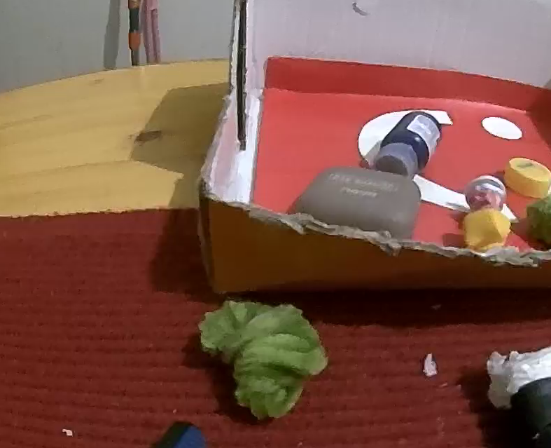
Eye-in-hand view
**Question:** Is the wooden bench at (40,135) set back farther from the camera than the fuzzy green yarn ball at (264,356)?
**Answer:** Yes

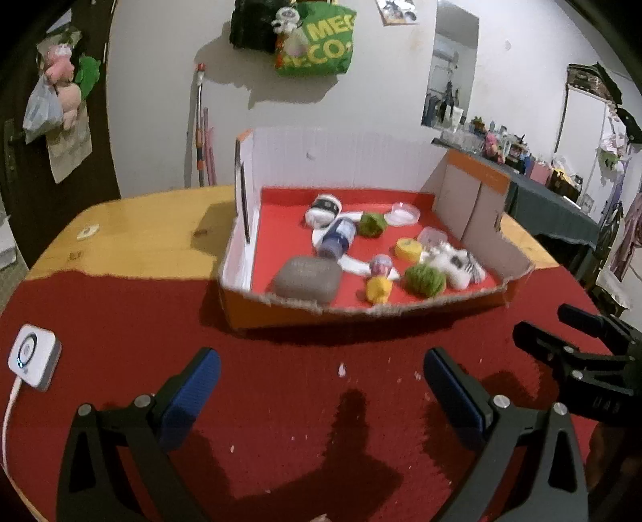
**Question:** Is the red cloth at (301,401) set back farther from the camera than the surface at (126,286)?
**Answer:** No

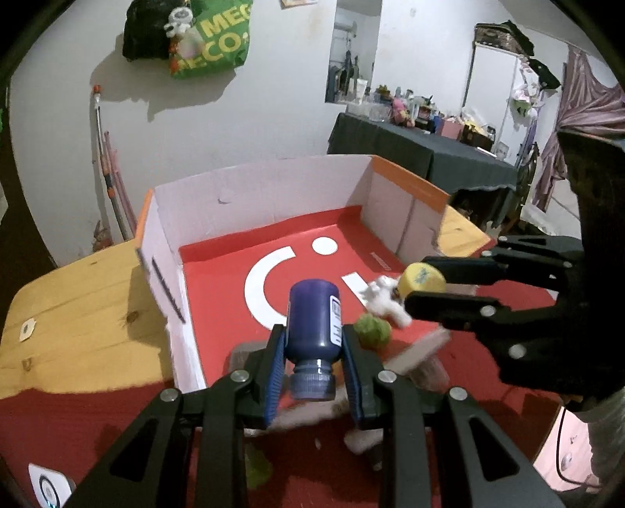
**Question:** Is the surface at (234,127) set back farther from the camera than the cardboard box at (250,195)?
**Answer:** Yes

